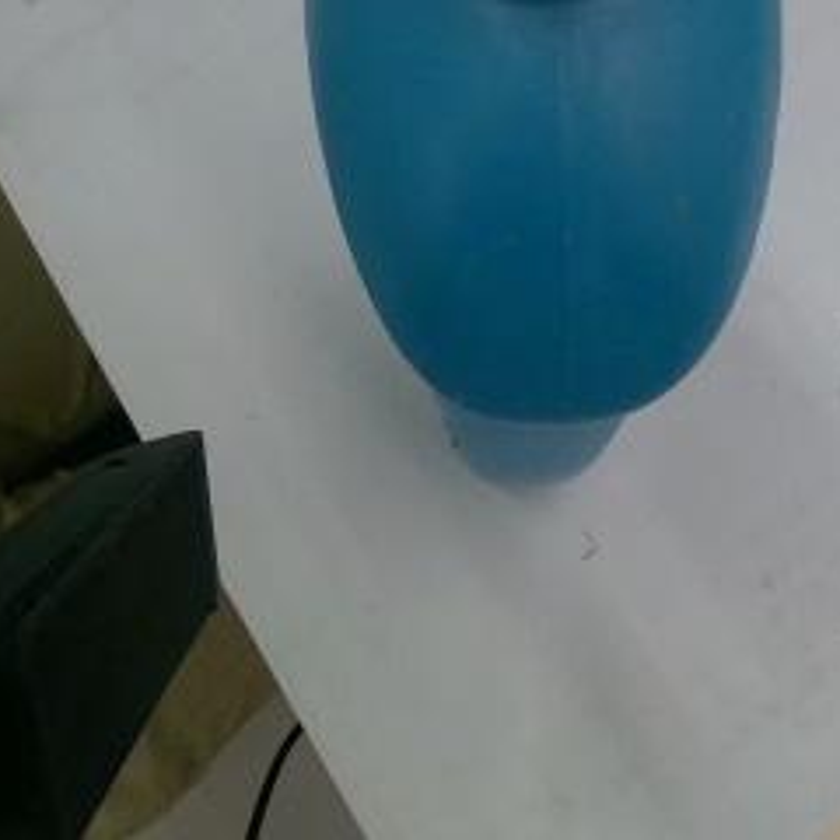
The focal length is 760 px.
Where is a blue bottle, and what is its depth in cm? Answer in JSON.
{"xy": [547, 211], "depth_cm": 7.5}
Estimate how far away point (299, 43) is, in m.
0.259
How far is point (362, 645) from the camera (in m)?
0.229
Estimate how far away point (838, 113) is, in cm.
24.8
